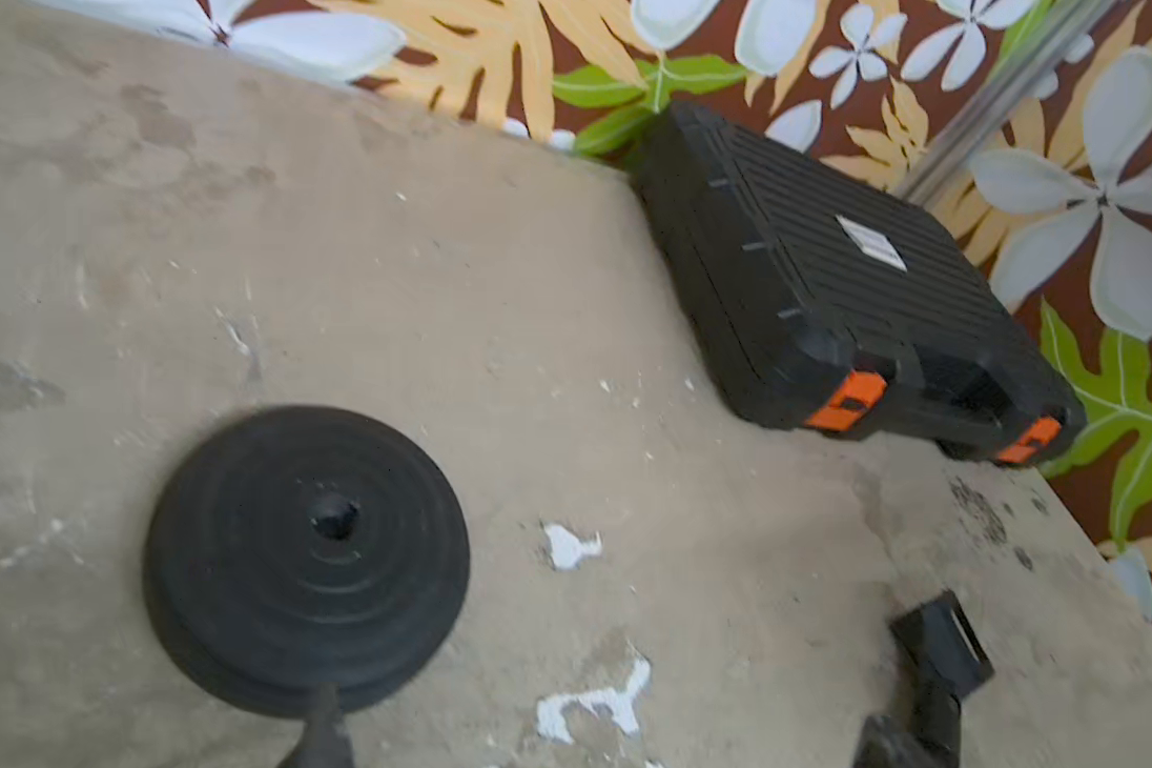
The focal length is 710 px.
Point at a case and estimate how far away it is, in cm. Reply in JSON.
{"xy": [856, 332], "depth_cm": 45.3}
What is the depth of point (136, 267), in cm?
30.5
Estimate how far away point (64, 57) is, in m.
0.362
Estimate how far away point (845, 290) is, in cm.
48.9
